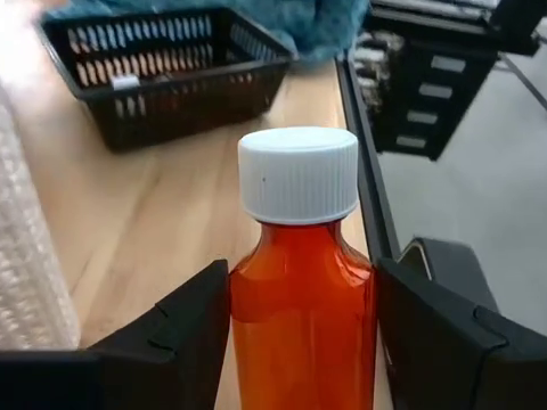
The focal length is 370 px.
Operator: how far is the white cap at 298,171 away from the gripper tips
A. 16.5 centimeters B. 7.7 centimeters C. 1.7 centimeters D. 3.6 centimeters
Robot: D
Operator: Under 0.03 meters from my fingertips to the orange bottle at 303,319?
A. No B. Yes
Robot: B
